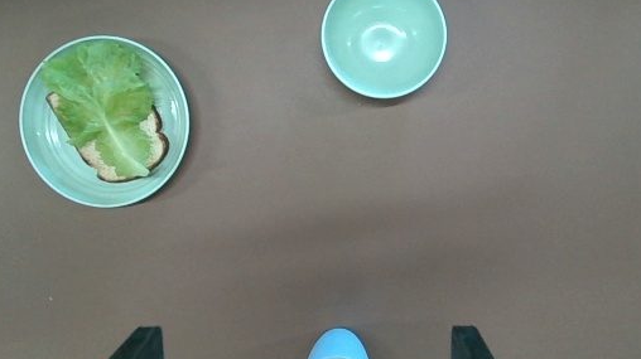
**Question:** Suppose you drive the end effector forward by 70 cm. Would you still come up short of the sky-blue cup at [337, 343]?
**Answer:** No

**Question:** How far left or right should I steer the arm to line up with the sky-blue cup at [337, 343] (centimeters)? Digits only. Positive means right.
**Answer:** 0.7

**Question:** Using the camera on my hand, how far up or down is the sky-blue cup at [337, 343] from where I point (centimeters)? Digits only. Use signs: + is up.
**Answer:** -18.1

